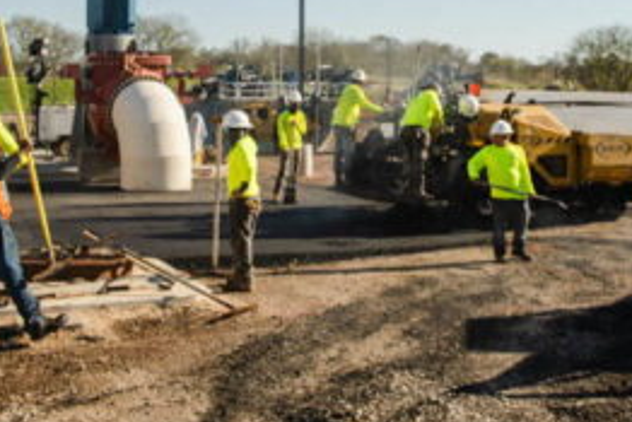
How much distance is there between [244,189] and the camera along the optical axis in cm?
908

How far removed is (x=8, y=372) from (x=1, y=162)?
1.54 m

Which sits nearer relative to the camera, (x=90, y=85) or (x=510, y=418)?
(x=510, y=418)

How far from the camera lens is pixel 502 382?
627 cm

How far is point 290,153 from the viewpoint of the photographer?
14992 millimetres

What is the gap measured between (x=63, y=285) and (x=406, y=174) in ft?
19.1

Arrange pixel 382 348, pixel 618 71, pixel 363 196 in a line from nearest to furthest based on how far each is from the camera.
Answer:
pixel 382 348 < pixel 363 196 < pixel 618 71

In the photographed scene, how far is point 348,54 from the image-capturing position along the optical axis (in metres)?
35.6

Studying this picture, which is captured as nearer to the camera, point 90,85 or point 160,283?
point 160,283

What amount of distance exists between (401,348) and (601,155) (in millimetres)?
6906

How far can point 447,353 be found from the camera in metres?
6.94

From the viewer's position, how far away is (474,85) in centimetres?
1443

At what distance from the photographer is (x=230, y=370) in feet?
21.8

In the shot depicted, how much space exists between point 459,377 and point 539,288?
2975 millimetres

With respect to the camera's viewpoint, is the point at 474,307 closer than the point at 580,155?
Yes

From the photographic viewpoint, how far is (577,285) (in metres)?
9.20

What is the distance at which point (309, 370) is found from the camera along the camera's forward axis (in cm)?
662

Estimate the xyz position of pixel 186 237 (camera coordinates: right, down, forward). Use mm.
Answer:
(-1524, 302, 11859)

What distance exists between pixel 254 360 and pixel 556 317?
266cm

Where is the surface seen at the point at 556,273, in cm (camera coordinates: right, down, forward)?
(245, 64, 975)

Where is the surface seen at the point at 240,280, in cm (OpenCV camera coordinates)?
(-68, 63, 904)

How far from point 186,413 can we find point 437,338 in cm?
226

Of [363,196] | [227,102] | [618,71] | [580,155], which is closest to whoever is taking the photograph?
[580,155]
